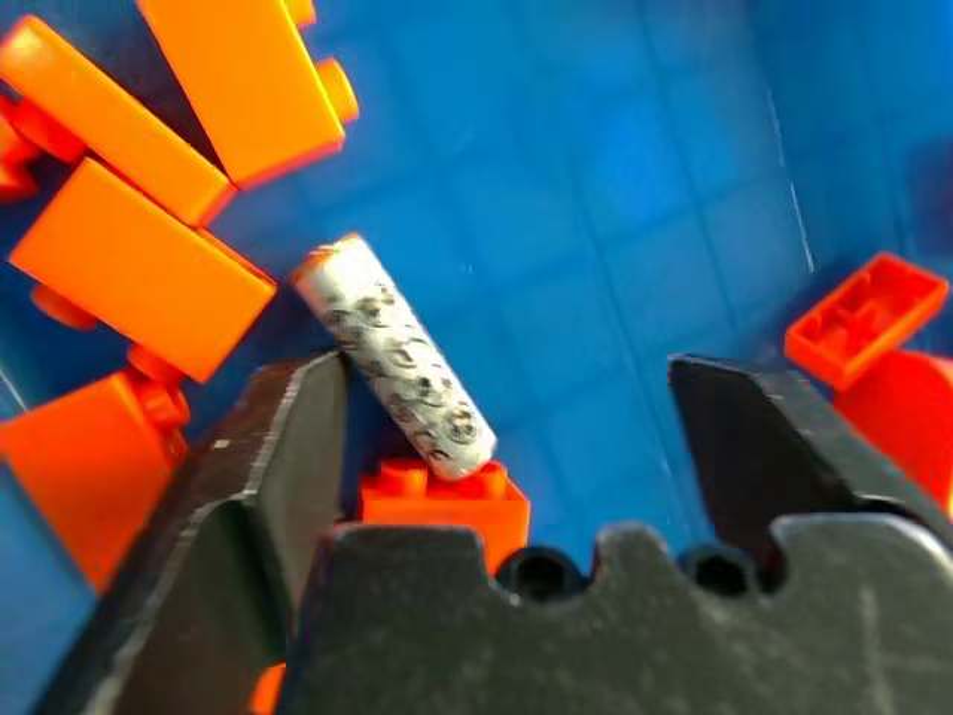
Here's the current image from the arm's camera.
### Quick one: is the silvery-white battery seen at [343, 279] under 1.3 in wide?
yes

### Estimate the orange brick block seen at [160, 282]'s real width, not how big it looks in the image. Answer in inches. Reply in plain English.
The physical width of the orange brick block seen at [160, 282] comes out to 0.7 in.

### Length of the straight line joining the silvery-white battery seen at [343, 279] and the orange brick block seen at [160, 282], in inches? Reply in plain English.
Measured point to point, the silvery-white battery seen at [343, 279] and the orange brick block seen at [160, 282] are 1.1 in apart.

### What size is the orange brick block seen at [160, 282] along its longest edge, in inches? Reply in plain English.
The overall length of the orange brick block seen at [160, 282] works out to 1.2 in.

### Could you tell me how long the silvery-white battery seen at [343, 279] is in the real world, in inches? Reply in plain English.
The longest measurement of the silvery-white battery seen at [343, 279] is around 1.9 in.

